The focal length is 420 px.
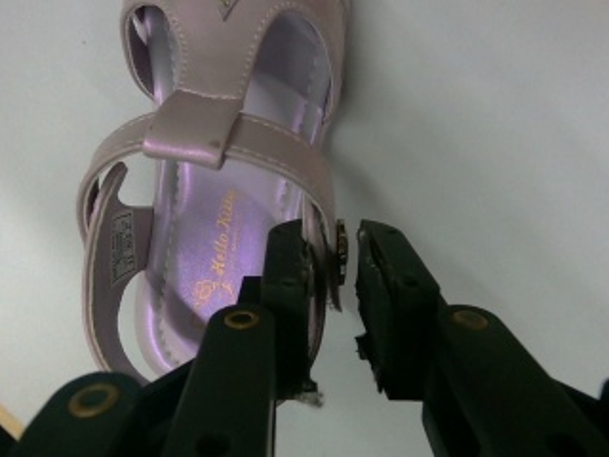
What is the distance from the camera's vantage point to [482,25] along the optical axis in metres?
0.152

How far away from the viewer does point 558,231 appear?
0.156 metres

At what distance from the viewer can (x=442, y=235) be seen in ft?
0.508

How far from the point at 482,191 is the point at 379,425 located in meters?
0.096

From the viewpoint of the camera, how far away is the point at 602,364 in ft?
0.520

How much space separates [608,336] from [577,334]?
0.012 m

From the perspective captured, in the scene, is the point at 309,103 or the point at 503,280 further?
the point at 503,280

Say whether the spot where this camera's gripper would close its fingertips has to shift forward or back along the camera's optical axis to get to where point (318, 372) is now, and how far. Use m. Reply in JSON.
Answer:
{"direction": "forward", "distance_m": 0.043}

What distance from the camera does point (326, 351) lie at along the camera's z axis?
6.12 inches

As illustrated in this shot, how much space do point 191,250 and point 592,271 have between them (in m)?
0.147

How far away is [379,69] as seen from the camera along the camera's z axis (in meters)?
0.152

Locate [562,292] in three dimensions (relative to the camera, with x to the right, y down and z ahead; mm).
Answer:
(97, 24, 157)

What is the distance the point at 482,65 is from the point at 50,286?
0.179 metres

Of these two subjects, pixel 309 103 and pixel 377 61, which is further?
pixel 377 61

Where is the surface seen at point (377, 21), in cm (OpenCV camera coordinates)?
(2.7, -7.5, 15.1)

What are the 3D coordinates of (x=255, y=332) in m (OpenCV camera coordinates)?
(-0.008, 0.017, 0.066)

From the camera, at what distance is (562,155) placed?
155mm

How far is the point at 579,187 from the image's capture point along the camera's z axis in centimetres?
15.5

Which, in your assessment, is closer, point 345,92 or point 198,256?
point 198,256

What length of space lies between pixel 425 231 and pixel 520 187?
39 mm

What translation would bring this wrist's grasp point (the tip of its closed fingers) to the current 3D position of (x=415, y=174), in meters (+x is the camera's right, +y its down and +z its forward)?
(0.034, -0.026, 0.041)

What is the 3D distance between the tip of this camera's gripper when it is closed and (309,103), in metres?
0.042

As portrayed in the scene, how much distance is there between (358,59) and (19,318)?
157 mm

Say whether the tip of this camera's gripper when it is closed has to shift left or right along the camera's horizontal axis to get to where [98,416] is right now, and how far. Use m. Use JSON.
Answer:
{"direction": "left", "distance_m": 0.032}

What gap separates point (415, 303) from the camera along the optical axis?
7.4cm
